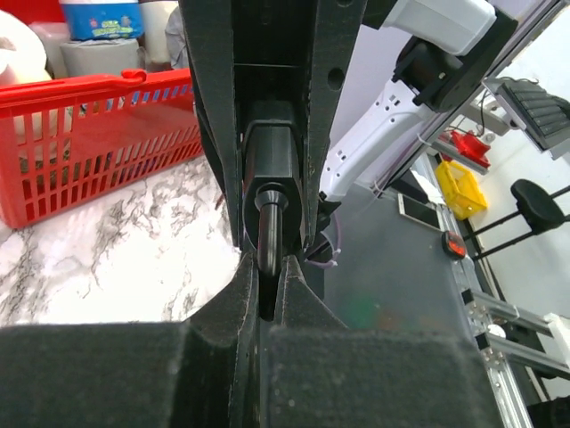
Input: How much extra distance from the camera does the point at (x=438, y=255) have compared with the black-headed key @ (x=268, y=236)?
Output: about 74.9 centimetres
Input: Guess how far the point at (x=519, y=373) is from the lens.
Output: about 89.6 centimetres
Input: Under 38 centimetres from the camera, the point at (x=88, y=57)?
Output: no
Input: What depth does the camera see the point at (x=555, y=193) at?
Output: about 214.5 centimetres
Input: Which is farther away in this picture, the point at (x=349, y=108) or the point at (x=242, y=286)?
Output: the point at (x=349, y=108)
Input: From the camera, how far is the point at (x=421, y=73)?
Output: about 44.2 centimetres
